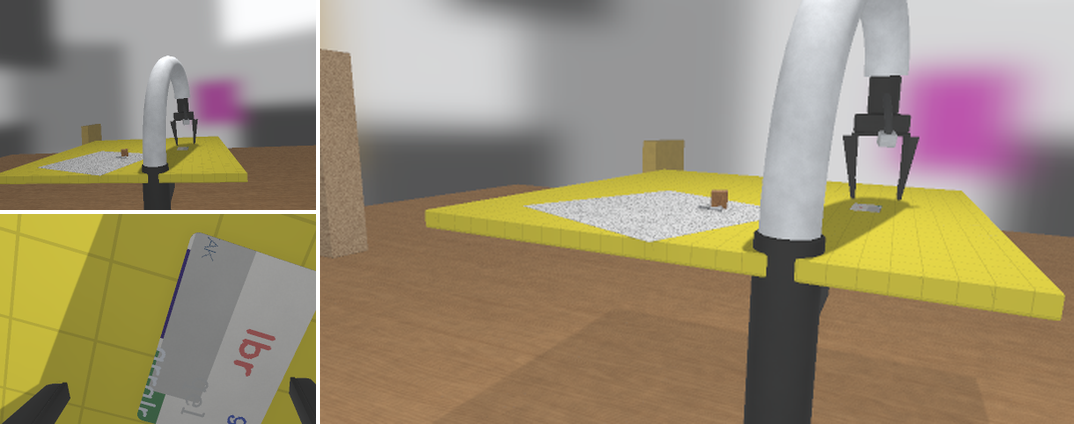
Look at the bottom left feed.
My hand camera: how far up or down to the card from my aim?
up by 12 millimeters
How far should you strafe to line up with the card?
right by 19 millimeters
